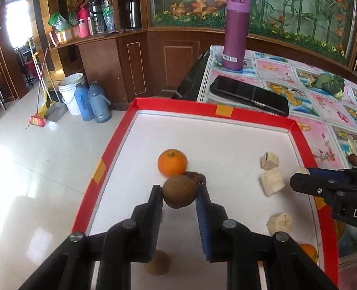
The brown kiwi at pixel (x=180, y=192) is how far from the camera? 4.8 inches
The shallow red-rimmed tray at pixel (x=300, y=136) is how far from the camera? 8.6 inches
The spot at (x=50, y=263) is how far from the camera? 1.7 inches
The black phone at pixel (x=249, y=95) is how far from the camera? 12.5 inches
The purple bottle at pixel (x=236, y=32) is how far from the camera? 14.4 inches
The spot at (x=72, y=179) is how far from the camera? 42.5 inches
